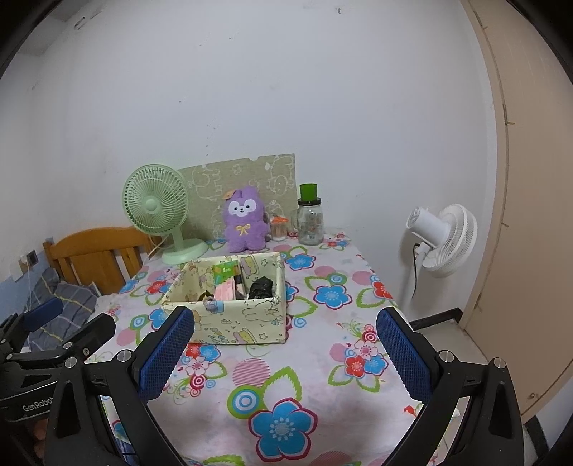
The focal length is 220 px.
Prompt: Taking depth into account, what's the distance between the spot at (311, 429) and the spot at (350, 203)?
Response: around 73.5cm

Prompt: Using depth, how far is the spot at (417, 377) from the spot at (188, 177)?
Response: around 83.1cm

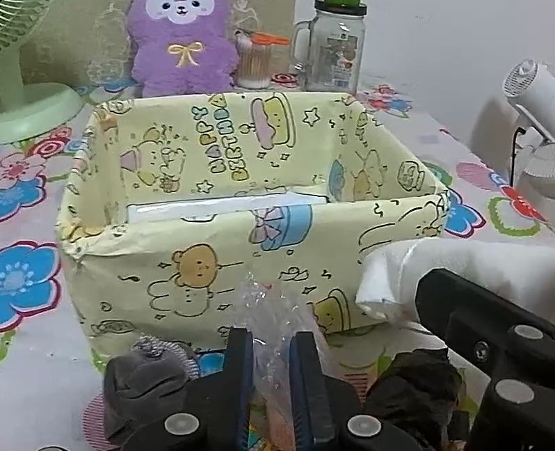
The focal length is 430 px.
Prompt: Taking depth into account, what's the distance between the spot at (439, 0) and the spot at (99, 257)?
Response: around 75.3cm

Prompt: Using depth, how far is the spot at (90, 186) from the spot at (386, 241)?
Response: around 16.0cm

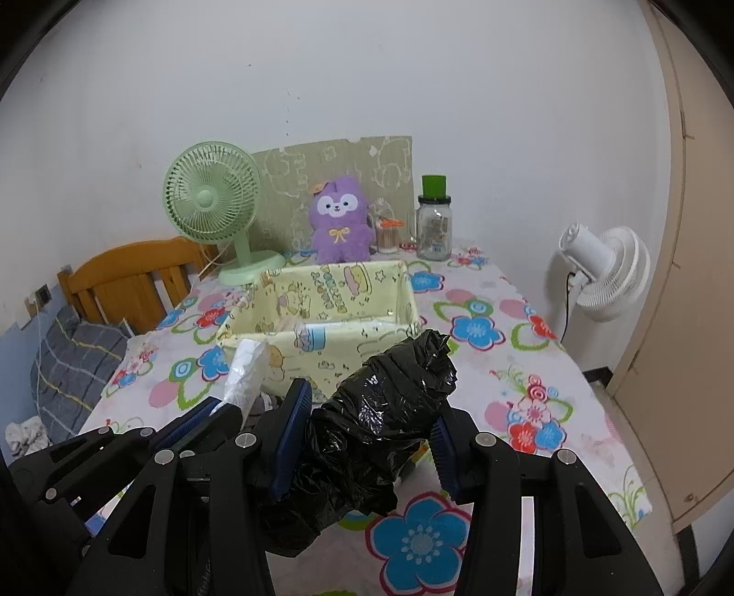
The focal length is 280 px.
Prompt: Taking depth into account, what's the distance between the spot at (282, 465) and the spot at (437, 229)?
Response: around 57.3cm

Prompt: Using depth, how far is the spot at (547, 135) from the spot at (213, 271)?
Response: around 100.0cm

